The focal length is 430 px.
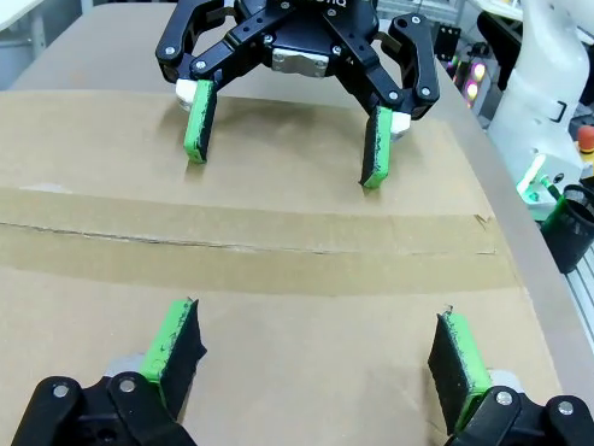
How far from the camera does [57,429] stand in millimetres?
78

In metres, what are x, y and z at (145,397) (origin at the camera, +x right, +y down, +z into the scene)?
(-0.035, 0.041, 0.092)

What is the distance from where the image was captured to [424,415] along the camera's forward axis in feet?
0.453

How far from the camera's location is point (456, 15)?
1698 millimetres

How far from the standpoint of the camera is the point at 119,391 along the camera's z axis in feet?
0.305

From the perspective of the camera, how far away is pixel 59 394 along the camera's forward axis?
3.47 inches

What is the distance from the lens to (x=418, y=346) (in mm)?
161

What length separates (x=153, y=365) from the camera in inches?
4.17

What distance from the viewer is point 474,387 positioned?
103 mm

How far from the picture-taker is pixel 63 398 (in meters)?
0.087
